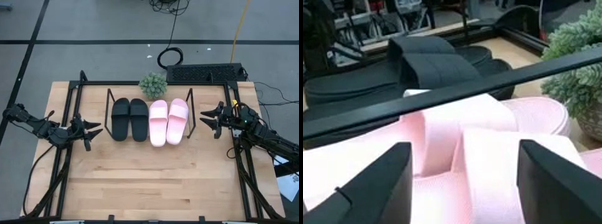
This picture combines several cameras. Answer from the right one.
I want the one farther from the camera, the spot at pixel [306, 200] or the spot at pixel [407, 75].
The spot at pixel [407, 75]
Is the spot at pixel [555, 107] nearer than 10 cm to the camera or not?
No
Camera-to-spot at pixel [400, 216] range? [cm] Roughly is fine.
8 cm
Give me the depth of the spot at pixel [557, 10]. [cm] Roughly is fine.
297 cm
I'd like the distance from the camera to the spot at pixel [507, 131]. [cm] Roughly is fine.
29 cm
How far is the spot at pixel [482, 183] from where the picture was taken? [cm] Roughly is fine.
21 cm
